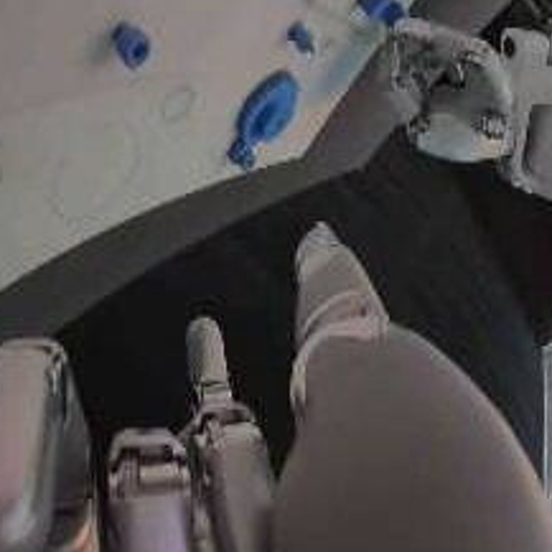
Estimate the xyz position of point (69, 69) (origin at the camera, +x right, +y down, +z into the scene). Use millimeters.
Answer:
(-85, -74, 127)

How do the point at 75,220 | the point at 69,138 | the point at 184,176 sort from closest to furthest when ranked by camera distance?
the point at 69,138
the point at 75,220
the point at 184,176

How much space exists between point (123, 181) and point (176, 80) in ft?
0.216

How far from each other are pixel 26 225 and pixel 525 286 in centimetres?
301.7

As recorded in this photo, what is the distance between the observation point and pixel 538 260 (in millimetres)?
2258

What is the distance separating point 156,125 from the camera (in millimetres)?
209

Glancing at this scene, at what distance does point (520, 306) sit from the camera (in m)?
2.313

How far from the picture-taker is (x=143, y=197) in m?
0.254

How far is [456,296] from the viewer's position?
5.514 ft

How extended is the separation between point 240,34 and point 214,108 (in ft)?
0.167

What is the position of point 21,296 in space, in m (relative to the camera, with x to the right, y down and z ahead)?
(-0.182, 0.001, 0.214)

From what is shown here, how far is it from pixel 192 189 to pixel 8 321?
172 millimetres

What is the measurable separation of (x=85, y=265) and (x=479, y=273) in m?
2.245

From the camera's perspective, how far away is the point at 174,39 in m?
0.167

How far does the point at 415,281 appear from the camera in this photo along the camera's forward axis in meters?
1.490

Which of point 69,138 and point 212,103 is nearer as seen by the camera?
point 69,138

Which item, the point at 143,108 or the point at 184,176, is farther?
the point at 184,176

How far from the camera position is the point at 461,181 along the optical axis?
2.389 m

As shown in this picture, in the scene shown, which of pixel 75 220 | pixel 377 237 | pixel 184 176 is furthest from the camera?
pixel 377 237

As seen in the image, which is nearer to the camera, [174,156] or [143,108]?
[143,108]

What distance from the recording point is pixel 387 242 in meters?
1.472

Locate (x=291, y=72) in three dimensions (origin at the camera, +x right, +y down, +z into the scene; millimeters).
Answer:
(11, -139, 283)

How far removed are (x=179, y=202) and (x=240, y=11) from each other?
16.5cm
